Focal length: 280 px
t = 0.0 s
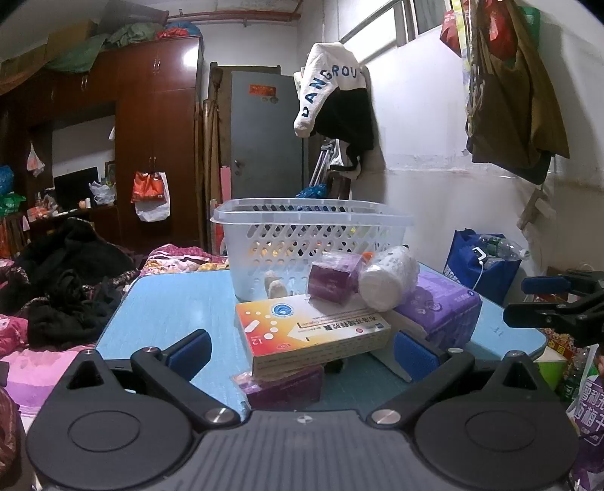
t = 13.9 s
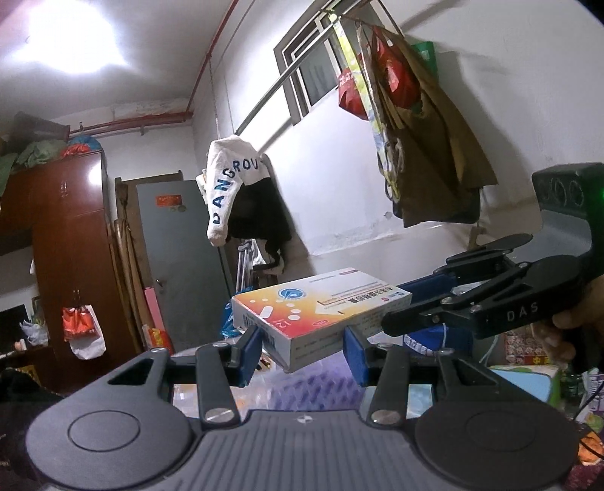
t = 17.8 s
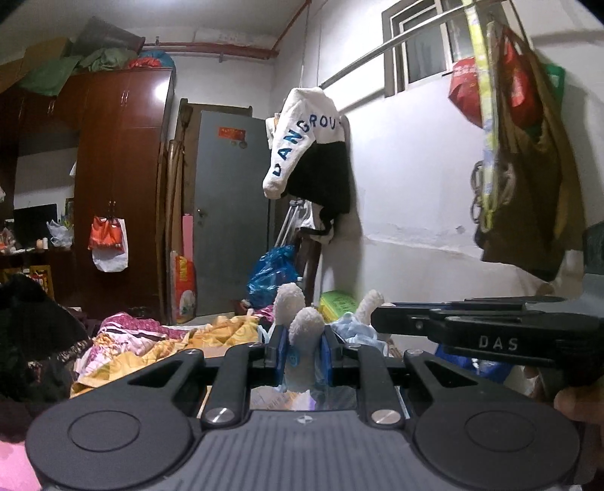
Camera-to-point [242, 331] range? Around 116 centimeters.
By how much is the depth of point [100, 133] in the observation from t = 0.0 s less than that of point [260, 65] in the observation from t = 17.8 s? 36 centimeters.
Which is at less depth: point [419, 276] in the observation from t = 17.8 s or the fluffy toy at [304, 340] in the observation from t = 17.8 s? The fluffy toy at [304, 340] in the observation from t = 17.8 s.
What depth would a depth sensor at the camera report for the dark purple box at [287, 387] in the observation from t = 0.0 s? Around 20 centimeters.
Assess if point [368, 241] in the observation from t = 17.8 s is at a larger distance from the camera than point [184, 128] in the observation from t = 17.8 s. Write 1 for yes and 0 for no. 0
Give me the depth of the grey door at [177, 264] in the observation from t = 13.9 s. Around 260 centimeters.
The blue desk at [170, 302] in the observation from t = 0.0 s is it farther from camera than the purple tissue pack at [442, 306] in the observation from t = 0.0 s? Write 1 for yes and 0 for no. 1
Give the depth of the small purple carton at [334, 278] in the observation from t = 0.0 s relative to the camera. Around 25 centimeters.
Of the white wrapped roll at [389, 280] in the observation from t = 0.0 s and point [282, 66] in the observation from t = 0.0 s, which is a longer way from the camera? Point [282, 66] in the observation from t = 0.0 s.
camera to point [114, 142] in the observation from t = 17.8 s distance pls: Around 177 centimeters.
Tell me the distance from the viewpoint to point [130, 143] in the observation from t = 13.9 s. Around 257 centimeters.
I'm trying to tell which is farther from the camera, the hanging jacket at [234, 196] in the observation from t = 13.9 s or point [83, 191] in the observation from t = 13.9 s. Point [83, 191] in the observation from t = 13.9 s.
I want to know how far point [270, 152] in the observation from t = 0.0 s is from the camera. Around 271 centimeters.
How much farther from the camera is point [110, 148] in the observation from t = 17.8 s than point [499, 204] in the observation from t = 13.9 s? 112 centimeters.
